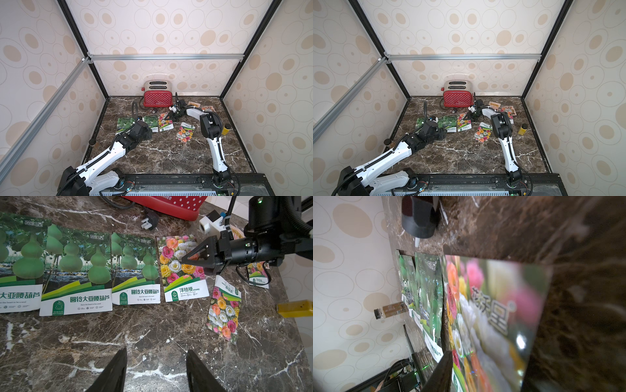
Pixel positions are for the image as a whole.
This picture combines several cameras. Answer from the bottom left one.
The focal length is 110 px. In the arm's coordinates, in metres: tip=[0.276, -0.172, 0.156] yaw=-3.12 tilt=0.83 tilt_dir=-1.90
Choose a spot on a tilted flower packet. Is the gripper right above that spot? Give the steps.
Tilted flower packet: at (223, 311)
Where the gripper would land: (130, 340)
Error right in the image ~ 0.275 m
Error up in the image ~ 0.068 m
Image right, in the arm's axes = (cos(yaw), sin(yaw)) = (cos(-3.12), sin(-3.12)) = (-1.000, -0.022)
Image up, in the arm's axes = (-sin(yaw), cos(yaw)) = (0.022, -1.000)
Move = error right * image right + error up * image up = 0.275 * (-1.000, -0.022) + 0.068 * (0.022, -1.000) = (-0.274, -0.074) m
Goal = tip + move = (0.276, -0.172) + (-0.274, -0.074) = (0.002, -0.246) m
Length of the move = sqrt((-0.274)**2 + (-0.074)**2) = 0.284 m
Lined up (within 0.02 m)? 0.284 >= 0.02, so no
